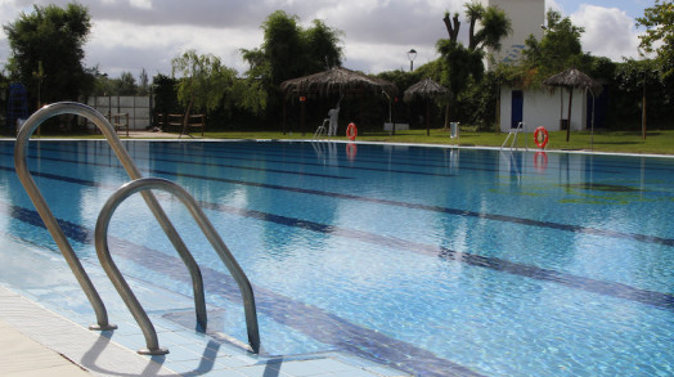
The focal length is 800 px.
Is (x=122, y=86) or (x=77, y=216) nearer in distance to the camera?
(x=77, y=216)

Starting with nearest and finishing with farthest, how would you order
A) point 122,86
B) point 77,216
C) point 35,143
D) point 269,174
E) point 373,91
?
1. point 77,216
2. point 269,174
3. point 35,143
4. point 373,91
5. point 122,86

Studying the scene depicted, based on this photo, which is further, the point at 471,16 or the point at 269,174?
the point at 471,16

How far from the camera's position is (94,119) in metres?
3.83

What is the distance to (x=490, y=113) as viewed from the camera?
3604cm

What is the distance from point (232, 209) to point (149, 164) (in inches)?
326

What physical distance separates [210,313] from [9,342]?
4.89 ft

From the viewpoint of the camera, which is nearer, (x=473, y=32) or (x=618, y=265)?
(x=618, y=265)

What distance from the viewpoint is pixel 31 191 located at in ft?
12.3

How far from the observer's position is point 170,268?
20.8 feet

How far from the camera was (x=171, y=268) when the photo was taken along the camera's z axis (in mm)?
6331

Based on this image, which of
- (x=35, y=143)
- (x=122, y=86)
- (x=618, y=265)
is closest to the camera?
(x=618, y=265)

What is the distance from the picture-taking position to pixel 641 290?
222 inches

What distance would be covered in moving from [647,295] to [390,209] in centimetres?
483

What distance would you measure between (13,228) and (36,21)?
88.9ft

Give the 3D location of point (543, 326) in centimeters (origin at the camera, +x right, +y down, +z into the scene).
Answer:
(122, 82, 471)

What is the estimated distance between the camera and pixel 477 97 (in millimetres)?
36764

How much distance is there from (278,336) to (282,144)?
76.9ft

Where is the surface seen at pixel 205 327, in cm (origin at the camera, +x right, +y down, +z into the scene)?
(-71, 75, 437)

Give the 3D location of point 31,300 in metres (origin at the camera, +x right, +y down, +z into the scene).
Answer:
(-1.69, 0.62, 4.51)

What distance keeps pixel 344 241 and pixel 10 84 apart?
26236 millimetres

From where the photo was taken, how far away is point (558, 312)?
16.5ft

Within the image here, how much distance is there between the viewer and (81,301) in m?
4.89
